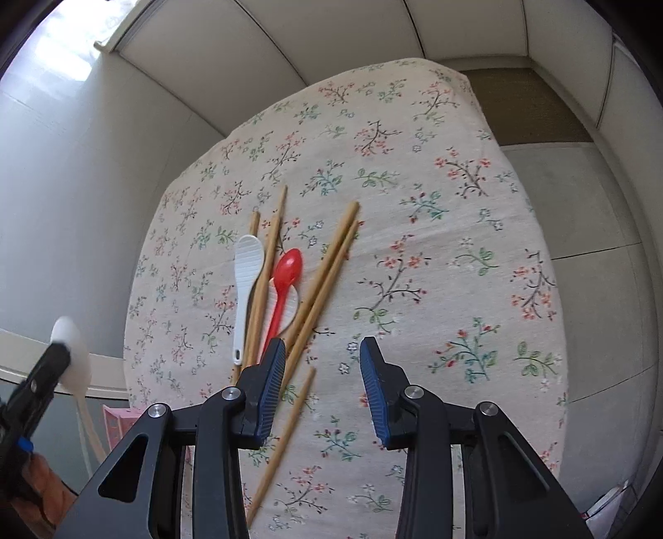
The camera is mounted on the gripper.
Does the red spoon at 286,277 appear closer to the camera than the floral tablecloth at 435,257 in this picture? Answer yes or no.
No
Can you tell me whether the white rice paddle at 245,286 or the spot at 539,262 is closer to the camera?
The spot at 539,262 is closer.
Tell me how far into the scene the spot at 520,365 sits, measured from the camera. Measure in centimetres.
13.3 centimetres or so.
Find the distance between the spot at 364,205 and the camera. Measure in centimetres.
Maybe 23.0 centimetres.
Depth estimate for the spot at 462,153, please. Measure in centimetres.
I'd say 19.1 centimetres.
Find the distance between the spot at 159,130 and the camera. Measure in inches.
Somewhere near 23.0 inches.
